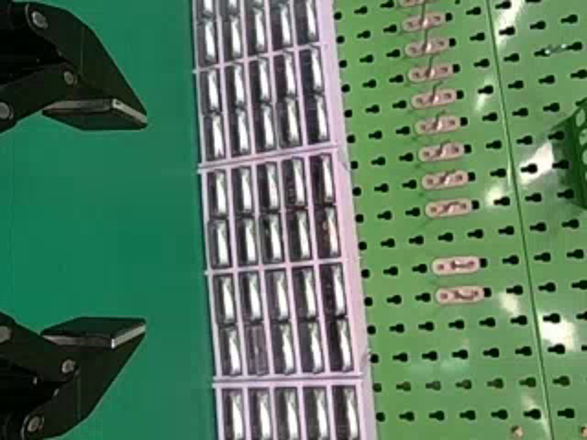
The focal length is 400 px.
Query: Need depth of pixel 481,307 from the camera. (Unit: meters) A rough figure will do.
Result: 0.64 m.
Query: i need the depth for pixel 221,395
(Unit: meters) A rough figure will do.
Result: 0.59 m.
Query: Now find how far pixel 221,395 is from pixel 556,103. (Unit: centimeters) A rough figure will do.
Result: 72 cm.
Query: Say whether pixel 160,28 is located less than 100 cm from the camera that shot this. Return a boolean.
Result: True
